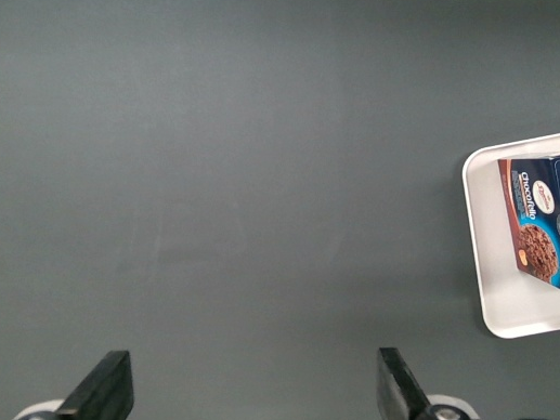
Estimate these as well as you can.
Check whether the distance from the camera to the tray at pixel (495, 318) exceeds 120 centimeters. no
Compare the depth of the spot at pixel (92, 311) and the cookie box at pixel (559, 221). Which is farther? the spot at pixel (92, 311)
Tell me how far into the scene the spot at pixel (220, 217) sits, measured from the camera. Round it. 58 centimeters
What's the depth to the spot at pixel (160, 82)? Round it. 56 centimeters
